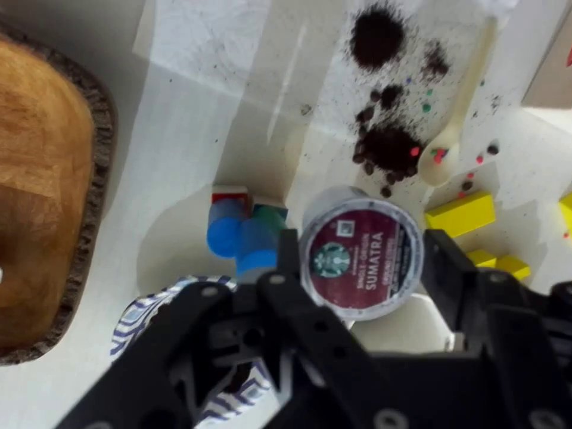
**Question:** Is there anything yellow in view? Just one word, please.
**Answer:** Yes

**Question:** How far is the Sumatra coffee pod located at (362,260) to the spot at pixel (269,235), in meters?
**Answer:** The distance is about 0.111 metres.

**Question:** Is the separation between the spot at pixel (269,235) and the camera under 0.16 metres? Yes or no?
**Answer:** No

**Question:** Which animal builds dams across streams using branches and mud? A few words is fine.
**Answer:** The beaver

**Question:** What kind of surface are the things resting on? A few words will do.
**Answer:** A light, whitish tabletop

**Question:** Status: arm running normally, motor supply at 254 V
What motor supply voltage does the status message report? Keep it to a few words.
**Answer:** 254 V

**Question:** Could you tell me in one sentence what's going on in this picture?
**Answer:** A dark robotic gripper is at a Starbucks coffee pod above a light surface scattered with dark grounds, small beads, colorful blocks and a spoon.

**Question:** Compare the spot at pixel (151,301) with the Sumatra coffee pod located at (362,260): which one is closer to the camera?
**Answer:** The closer one is the Sumatra coffee pod located at (362,260).

